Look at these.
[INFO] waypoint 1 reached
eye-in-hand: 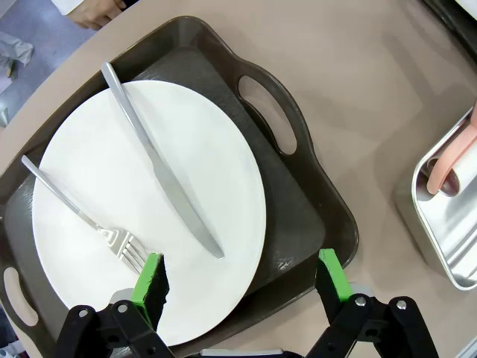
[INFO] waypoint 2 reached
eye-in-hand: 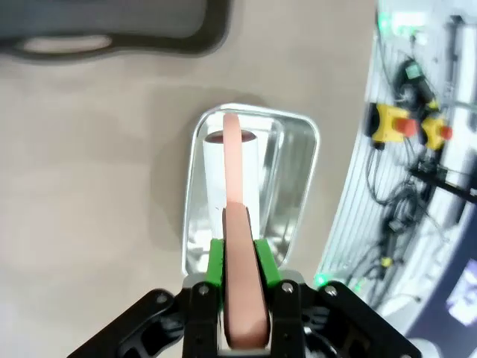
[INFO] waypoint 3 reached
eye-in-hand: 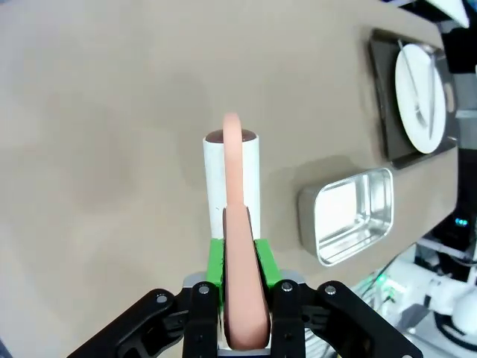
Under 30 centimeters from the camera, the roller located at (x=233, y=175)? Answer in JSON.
{"answer": true}
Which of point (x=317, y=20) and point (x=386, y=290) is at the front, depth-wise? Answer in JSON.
{"answer": "point (x=317, y=20)"}
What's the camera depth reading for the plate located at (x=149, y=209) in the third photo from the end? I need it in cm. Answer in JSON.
{"answer_cm": 24.2}
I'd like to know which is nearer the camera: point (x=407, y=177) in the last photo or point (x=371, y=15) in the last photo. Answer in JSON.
{"answer": "point (x=371, y=15) in the last photo"}
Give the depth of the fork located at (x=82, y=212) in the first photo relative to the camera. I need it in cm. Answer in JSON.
{"answer_cm": 24.4}
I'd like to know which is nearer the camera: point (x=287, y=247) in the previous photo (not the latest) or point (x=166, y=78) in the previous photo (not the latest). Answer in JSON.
{"answer": "point (x=166, y=78) in the previous photo (not the latest)"}
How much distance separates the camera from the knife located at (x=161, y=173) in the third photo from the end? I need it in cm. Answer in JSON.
{"answer_cm": 23.9}
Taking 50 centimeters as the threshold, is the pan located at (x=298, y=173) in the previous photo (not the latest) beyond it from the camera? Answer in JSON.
{"answer": false}
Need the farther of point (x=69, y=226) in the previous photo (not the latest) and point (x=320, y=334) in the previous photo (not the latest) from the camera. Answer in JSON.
{"answer": "point (x=69, y=226) in the previous photo (not the latest)"}
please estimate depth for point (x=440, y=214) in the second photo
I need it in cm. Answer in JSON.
{"answer_cm": 78.5}
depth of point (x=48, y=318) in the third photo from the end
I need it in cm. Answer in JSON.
{"answer_cm": 25.7}
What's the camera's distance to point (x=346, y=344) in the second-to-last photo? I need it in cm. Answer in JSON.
{"answer_cm": 8.8}
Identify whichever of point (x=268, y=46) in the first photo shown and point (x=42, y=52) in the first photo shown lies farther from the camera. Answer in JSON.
{"answer": "point (x=42, y=52) in the first photo shown"}
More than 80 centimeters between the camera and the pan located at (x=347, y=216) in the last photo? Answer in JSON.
{"answer": false}
